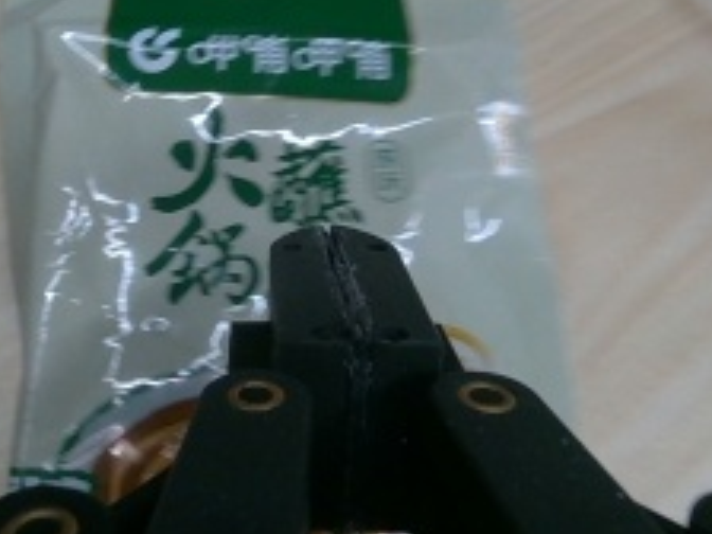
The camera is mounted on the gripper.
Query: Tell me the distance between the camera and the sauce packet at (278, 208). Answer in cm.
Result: 15.0cm
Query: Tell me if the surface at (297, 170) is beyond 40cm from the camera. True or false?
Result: false
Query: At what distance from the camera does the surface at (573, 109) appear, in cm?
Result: 17.7cm
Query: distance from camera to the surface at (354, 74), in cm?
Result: 16.5cm
